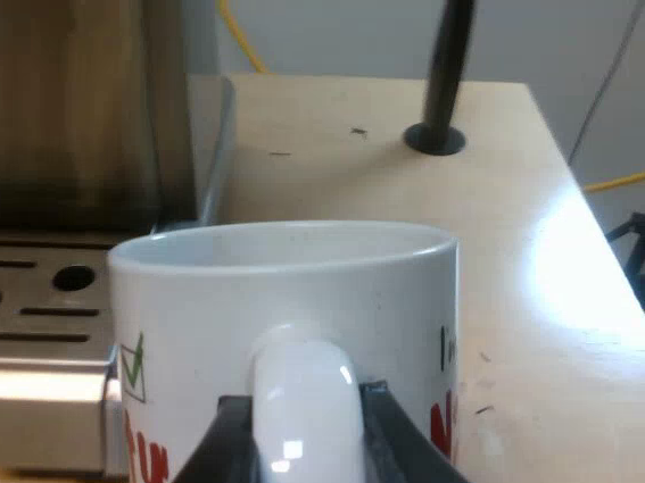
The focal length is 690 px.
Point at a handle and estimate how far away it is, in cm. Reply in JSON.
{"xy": [306, 404], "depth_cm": 10.0}
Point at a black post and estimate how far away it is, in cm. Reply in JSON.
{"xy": [433, 136], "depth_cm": 55.7}
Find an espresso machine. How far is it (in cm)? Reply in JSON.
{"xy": [79, 116], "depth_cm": 34.2}
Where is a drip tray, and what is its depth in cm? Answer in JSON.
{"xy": [21, 392], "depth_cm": 28.5}
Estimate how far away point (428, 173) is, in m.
0.53
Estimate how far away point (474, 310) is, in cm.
41.4
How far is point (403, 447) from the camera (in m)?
0.09
